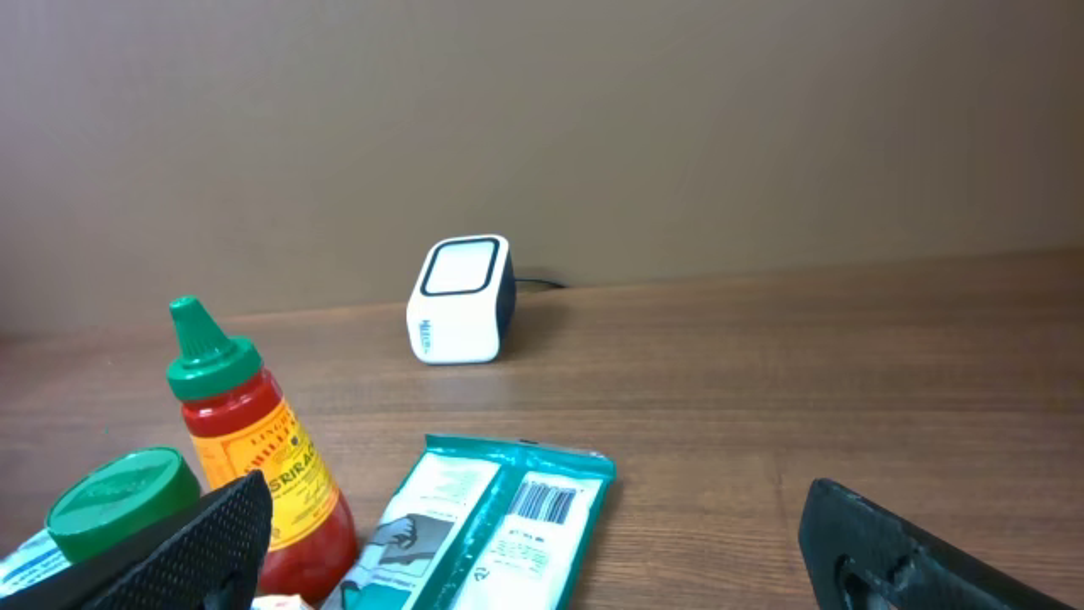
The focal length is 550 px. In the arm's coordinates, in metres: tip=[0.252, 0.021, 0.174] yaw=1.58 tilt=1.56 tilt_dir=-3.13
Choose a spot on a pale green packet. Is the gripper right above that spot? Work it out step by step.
Pale green packet: pixel (476, 548)
Where the gripper would land: below the picture
Error right in the picture ~ -0.060 m
Error up in the picture ~ 0.144 m
Picture right, in the arm's axes = (cos(yaw), sin(yaw)) = (cos(1.58), sin(1.58)) = (-0.009, 1.000)
Picture up, in the arm's axes = (-sin(yaw), cos(yaw)) = (-1.000, -0.009)
Move = error right * picture right + error up * picture up = -0.060 * (-0.009, 1.000) + 0.144 * (-1.000, -0.009) = (-0.143, -0.061) m
Target = tip + move = (0.252, 0.021) + (-0.143, -0.061) = (0.109, -0.040) m
Length of the move = sqrt((-0.143)**2 + (-0.061)**2) = 0.155 m
Lined up (within 0.02 m)? 0.155 >= 0.02, so no
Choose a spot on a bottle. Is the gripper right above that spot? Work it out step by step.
Bottle: pixel (246, 431)
Where the gripper would land: below the picture
Error right in the picture ~ -0.154 m
Error up in the picture ~ 0.140 m
Picture right, in the arm's axes = (cos(yaw), sin(yaw)) = (cos(1.58), sin(1.58)) = (-0.009, 1.000)
Picture up, in the arm's axes = (-sin(yaw), cos(yaw)) = (-1.000, -0.009)
Move = error right * picture right + error up * picture up = -0.154 * (-0.009, 1.000) + 0.140 * (-1.000, -0.009) = (-0.139, -0.155) m
Target = tip + move = (0.252, 0.021) + (-0.139, -0.155) = (0.113, -0.134) m
Length of the move = sqrt((-0.139)**2 + (-0.155)**2) = 0.208 m
Lined up (within 0.02 m)? 0.208 >= 0.02, so no
